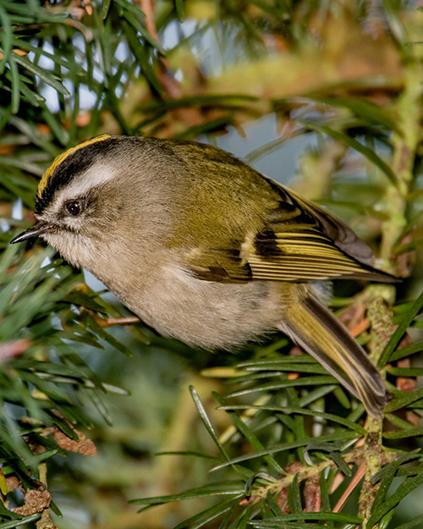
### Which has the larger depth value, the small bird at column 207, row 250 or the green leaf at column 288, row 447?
the small bird

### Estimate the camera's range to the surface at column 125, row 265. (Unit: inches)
approx. 8.2in

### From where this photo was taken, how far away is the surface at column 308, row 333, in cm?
approx. 20.9cm

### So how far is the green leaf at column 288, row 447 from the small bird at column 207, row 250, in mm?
approx. 61mm

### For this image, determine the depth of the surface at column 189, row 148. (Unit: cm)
approx. 22.3cm

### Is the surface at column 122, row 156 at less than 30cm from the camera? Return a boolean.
true

